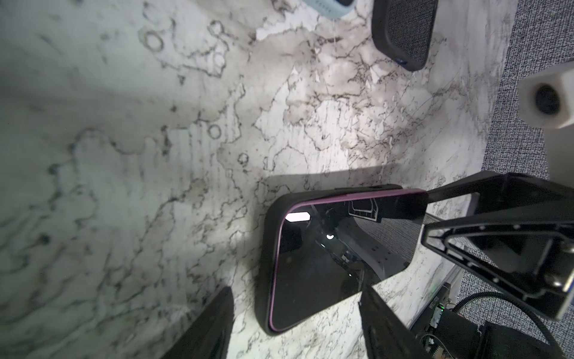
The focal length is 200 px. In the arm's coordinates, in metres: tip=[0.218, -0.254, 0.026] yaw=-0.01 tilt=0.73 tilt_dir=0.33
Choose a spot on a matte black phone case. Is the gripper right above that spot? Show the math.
Matte black phone case: at (268, 248)
Where the gripper would land: (281, 289)
Error right in the image ≈ -0.004 m
Error up in the image ≈ 0.021 m
Image right, in the arm's axes = (cos(yaw), sin(yaw)) = (cos(-0.01), sin(-0.01)) = (1.000, -0.010)
Image up, in the arm's axes = (-sin(yaw), cos(yaw)) = (0.010, 1.000)
Move = error right * image right + error up * image up = -0.004 * (1.000, -0.010) + 0.021 * (0.010, 1.000) = (-0.004, 0.021) m
Goal = tip + move = (0.218, -0.254) + (-0.004, 0.021) = (0.214, -0.233) m
Distance to move = sqrt((-0.004)^2 + 0.021^2) = 0.021 m
Lined up (within 0.02 m)? 0.021 >= 0.02, so no
